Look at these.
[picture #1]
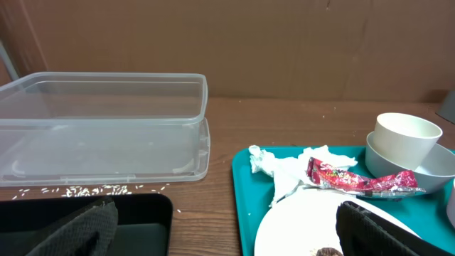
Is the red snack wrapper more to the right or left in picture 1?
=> right
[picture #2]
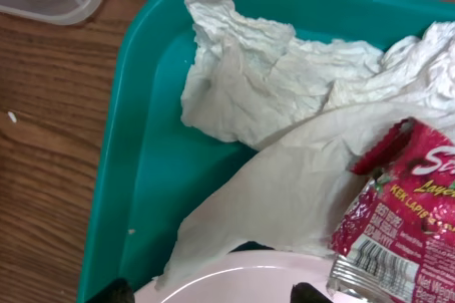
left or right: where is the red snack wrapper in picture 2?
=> right
